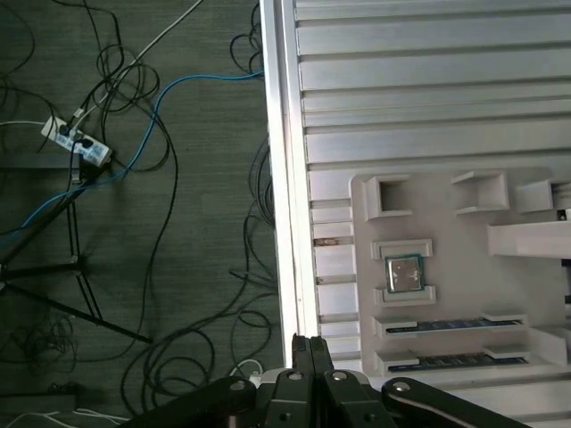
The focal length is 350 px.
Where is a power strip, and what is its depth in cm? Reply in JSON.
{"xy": [95, 153], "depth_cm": 119.8}
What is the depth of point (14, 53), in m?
1.229
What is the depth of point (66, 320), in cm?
119.9
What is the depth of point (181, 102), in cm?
124.0
